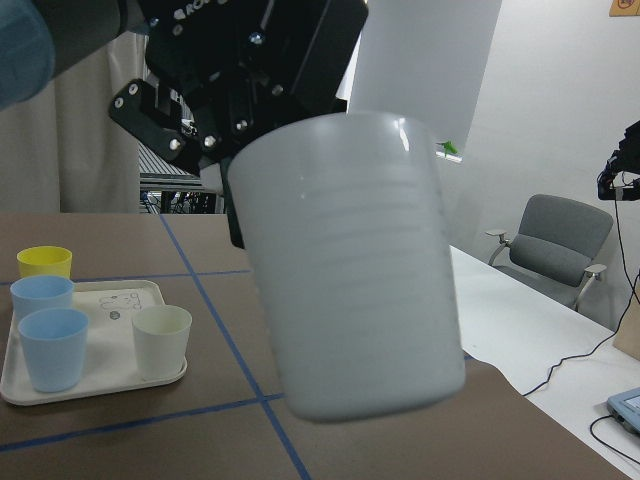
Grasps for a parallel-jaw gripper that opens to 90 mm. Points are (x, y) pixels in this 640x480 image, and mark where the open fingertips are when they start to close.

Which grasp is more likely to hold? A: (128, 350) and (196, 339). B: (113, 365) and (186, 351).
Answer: A

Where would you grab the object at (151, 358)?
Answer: [[125, 339], [195, 338]]

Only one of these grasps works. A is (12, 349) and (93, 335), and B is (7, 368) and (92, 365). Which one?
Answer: A

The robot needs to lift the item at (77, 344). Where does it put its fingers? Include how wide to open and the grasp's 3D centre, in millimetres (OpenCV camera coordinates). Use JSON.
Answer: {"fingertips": [[12, 348], [94, 339]], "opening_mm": 90, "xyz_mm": [-330, 131, 573]}

